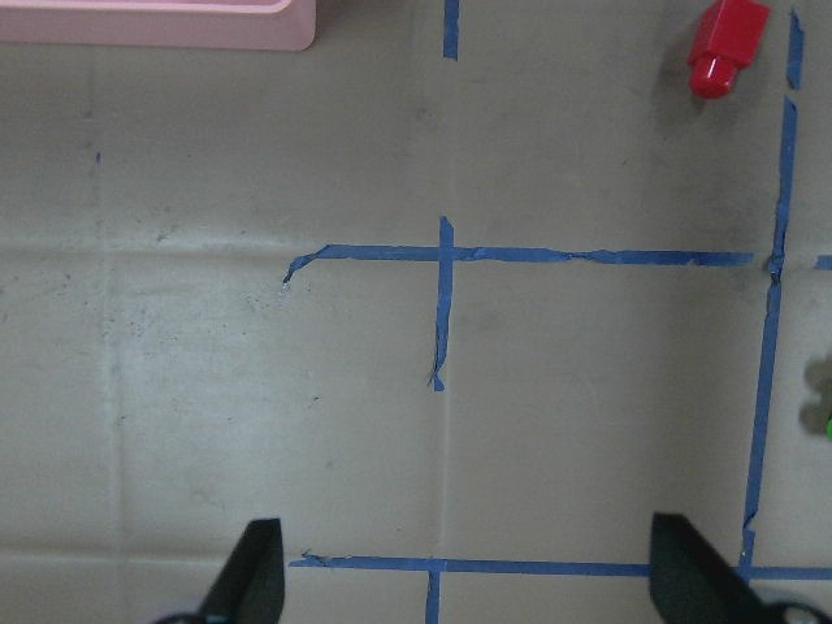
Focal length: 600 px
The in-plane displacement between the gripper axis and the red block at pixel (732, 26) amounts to 18.7 centimetres to the right and 21.4 centimetres up.
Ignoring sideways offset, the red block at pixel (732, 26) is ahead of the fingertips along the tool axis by 24.9 centimetres.
